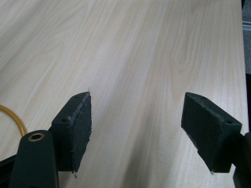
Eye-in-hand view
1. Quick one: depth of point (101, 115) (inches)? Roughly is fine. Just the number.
7
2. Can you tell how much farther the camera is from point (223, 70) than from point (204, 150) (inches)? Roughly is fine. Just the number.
4
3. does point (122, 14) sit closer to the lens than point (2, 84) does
No
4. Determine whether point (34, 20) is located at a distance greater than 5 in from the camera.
Yes
